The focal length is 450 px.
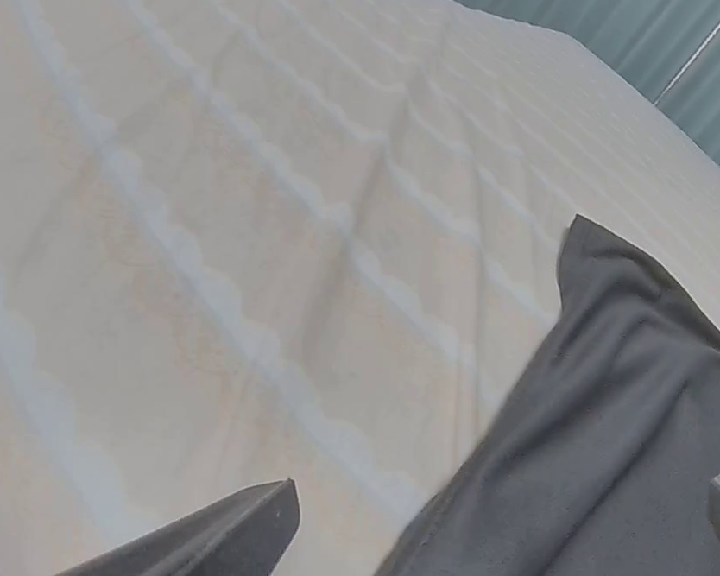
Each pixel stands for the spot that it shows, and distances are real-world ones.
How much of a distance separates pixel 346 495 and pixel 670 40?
1.663 metres

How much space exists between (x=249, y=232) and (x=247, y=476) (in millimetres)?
108

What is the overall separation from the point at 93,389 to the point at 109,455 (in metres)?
0.023

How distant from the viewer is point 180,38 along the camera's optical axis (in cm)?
28.7

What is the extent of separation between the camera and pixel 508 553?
0.486 ft

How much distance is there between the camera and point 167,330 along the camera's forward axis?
171mm

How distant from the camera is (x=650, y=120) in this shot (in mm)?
837

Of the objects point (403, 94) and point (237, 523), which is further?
point (403, 94)

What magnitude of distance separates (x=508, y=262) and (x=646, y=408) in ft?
0.404

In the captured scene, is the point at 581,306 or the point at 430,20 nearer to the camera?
the point at 581,306

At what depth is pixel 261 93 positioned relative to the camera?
0.922ft

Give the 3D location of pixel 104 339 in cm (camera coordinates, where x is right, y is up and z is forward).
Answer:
(-9.4, -1.9, 16.1)

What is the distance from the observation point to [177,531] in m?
0.077

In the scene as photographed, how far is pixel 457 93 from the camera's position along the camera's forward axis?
0.404m

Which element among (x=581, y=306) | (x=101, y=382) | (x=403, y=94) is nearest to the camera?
(x=101, y=382)

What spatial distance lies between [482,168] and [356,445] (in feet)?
0.780

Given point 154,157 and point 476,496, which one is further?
point 154,157

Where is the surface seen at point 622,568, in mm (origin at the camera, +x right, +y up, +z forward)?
(106, -128, 155)

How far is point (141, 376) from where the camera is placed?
6.22 inches

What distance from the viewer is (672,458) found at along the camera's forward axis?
0.666 feet

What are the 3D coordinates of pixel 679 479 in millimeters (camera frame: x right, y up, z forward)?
(171, -112, 195)

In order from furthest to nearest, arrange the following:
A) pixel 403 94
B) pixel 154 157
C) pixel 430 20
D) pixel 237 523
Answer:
pixel 430 20 > pixel 403 94 > pixel 154 157 > pixel 237 523

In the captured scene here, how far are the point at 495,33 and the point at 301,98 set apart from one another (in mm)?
555
